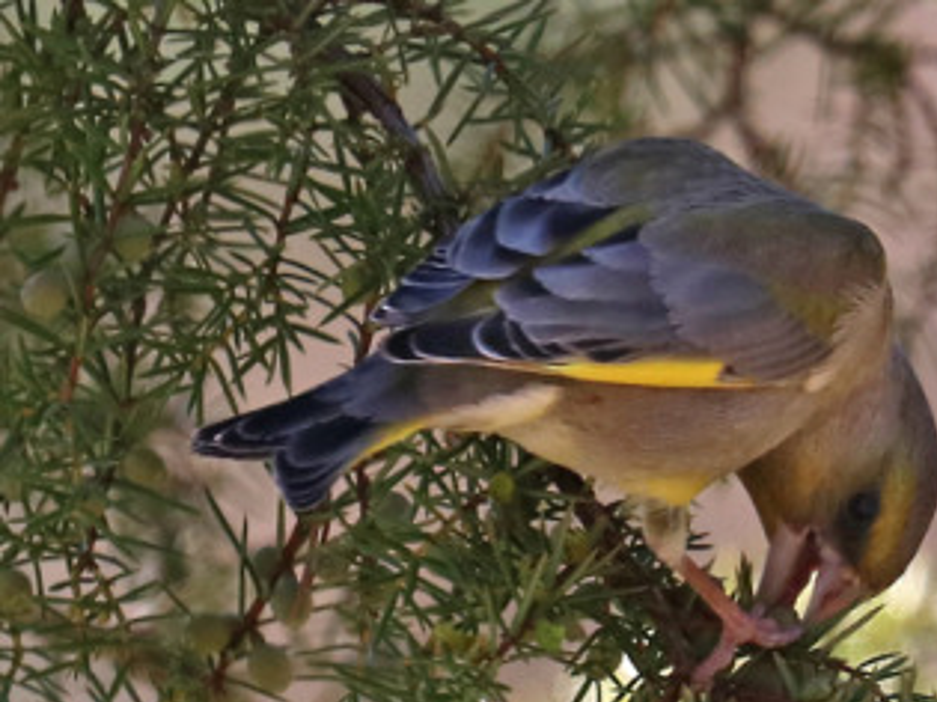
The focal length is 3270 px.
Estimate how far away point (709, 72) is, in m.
0.568
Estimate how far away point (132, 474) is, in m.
0.449
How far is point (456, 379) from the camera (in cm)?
47.6
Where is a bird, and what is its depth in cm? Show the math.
Location: (652, 370)
Opposite edges: (200, 429), (932, 423)
Size in pixels = √((932 − 200)² + (429 − 423)²) = 732 px
Physical size ≈ 11.9 cm
Depth = focal length × physical size / size in pixels = 3270 × 11.9 / 732 = 53.2 cm
